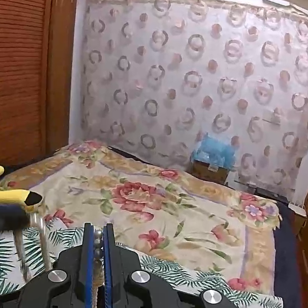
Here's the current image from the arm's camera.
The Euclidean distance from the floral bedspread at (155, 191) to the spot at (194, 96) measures 1.06m.
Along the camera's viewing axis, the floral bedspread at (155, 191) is 1.19m out.
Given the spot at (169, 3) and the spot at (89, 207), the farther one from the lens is the spot at (169, 3).
